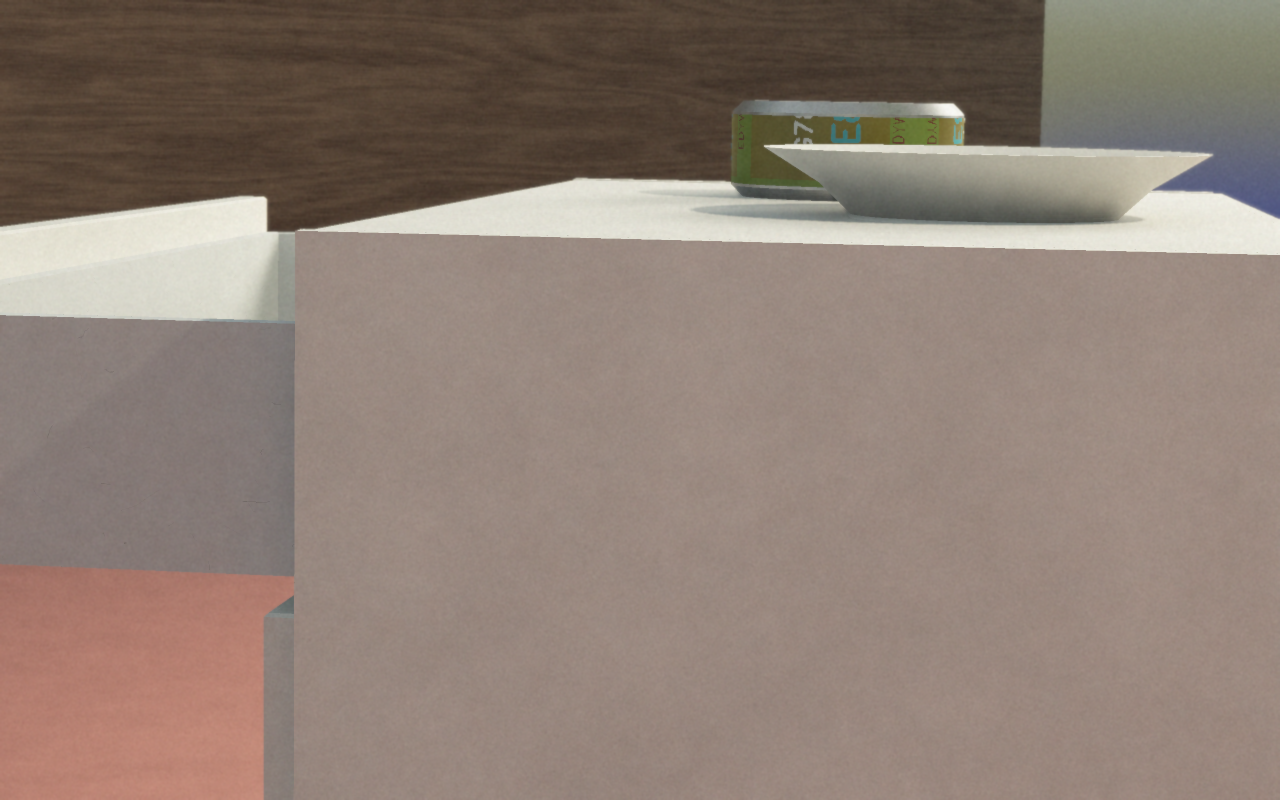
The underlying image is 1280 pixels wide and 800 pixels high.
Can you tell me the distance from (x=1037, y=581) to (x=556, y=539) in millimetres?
122

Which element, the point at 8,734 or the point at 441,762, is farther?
the point at 8,734

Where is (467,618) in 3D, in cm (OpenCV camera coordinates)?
(-4.5, 5.7, 68.7)

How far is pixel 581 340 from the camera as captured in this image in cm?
67.5

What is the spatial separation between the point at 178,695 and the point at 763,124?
1.380 m

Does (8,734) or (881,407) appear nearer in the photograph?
(881,407)

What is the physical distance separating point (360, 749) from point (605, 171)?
467.8cm

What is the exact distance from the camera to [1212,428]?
65.6 centimetres

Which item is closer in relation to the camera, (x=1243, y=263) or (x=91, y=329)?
(x=1243, y=263)

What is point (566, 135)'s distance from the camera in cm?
524.9

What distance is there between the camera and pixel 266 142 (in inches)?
185.07

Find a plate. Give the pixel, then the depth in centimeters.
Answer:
(986, 180), 78.8 centimeters

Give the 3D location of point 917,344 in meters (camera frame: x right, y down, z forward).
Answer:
(0.069, -0.014, 0.664)

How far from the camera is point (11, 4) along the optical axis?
429.2 cm

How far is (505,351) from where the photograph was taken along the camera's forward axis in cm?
67.8

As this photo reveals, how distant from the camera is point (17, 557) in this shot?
0.716m

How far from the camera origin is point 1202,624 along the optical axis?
0.662 metres

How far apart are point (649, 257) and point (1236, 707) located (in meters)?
0.185
